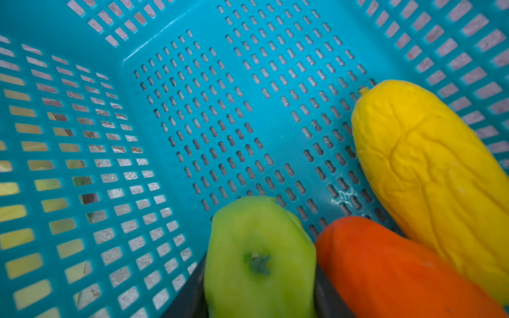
Compared with the yellow fruit at (x=439, y=181), is the teal basket at (x=172, y=107) further right or left in the photo? Return JSON.

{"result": "left"}

which way does the yellow fruit at (x=439, y=181) move in the image to get to the teal basket at (x=172, y=107), up or down? Return JSON.

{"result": "up"}

Would the fingertips end up short of the teal basket at (x=172, y=107) if the gripper moved forward exactly 23 cm? Return JSON.

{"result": false}

So to get the yellow fruit at (x=439, y=181) to the teal basket at (x=172, y=107), are we moving it closer to the camera or farther from the camera? Return JSON.

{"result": "farther"}

